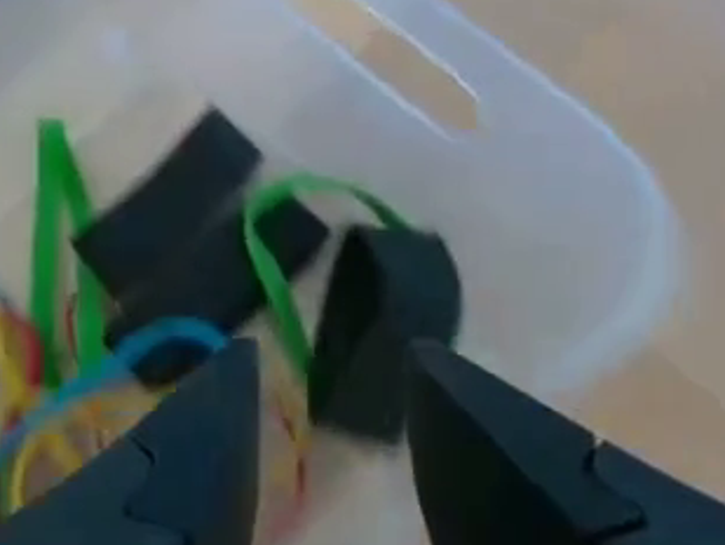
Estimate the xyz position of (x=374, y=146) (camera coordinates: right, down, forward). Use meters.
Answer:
(0.003, -0.034, 0.207)

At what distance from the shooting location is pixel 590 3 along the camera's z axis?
226 mm

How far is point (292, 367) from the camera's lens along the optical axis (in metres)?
0.184

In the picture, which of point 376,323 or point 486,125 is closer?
point 376,323

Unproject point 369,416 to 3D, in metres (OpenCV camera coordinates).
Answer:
(0.001, 0.032, 0.172)

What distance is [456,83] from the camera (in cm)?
21.5

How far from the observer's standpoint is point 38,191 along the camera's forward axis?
0.188 m

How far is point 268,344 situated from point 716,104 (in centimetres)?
13.9

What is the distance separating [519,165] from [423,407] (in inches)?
4.96

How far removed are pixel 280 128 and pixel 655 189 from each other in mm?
100

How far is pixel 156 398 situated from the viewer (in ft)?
0.556

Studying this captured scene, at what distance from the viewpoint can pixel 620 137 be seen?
0.709ft

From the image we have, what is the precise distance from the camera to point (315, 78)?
0.210 metres

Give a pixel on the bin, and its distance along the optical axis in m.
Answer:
(585, 196), 0.210 m

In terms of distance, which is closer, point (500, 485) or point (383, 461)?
point (500, 485)

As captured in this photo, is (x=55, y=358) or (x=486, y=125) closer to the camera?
(x=55, y=358)

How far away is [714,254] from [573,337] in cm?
4.4

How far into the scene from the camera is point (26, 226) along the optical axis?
7.45 inches
